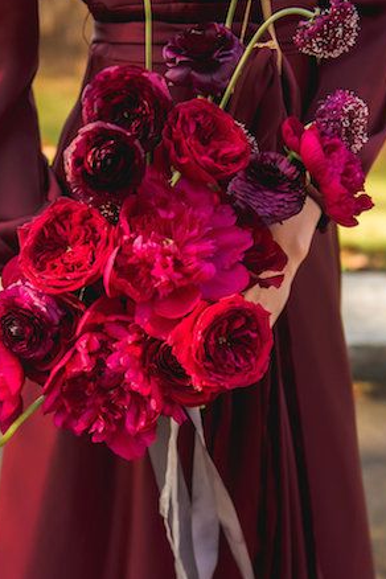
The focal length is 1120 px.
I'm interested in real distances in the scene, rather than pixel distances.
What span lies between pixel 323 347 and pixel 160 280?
0.63 meters

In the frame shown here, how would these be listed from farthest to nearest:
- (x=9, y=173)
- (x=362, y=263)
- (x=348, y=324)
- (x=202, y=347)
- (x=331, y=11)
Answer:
(x=362, y=263)
(x=348, y=324)
(x=9, y=173)
(x=331, y=11)
(x=202, y=347)

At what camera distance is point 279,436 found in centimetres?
162

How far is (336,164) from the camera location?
1.20 m

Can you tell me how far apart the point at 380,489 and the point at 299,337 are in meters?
1.91

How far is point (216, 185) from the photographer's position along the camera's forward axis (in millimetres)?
1202

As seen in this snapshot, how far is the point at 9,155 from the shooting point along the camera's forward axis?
1.57 meters

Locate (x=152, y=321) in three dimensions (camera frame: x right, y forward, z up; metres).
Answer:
(-0.04, 1.11, -0.03)

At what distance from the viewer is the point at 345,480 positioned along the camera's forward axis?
1.72 m

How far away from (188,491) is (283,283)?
33 cm

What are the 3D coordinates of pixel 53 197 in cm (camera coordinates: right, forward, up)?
(-20, 158, 13)

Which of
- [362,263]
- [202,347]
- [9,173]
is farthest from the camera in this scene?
[362,263]

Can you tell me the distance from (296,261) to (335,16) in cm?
31

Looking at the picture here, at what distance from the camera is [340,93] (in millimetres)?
1313

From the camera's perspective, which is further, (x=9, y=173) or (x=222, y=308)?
(x=9, y=173)

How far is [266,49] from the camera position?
1585 millimetres

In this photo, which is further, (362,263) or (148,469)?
(362,263)

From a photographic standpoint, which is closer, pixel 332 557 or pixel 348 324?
pixel 332 557

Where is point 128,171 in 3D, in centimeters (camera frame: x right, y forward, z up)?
(-6, 114, 12)

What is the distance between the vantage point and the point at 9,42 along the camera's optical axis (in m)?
1.56

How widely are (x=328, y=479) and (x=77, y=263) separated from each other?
73 centimetres

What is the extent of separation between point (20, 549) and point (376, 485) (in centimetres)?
197

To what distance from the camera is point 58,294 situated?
1123 millimetres
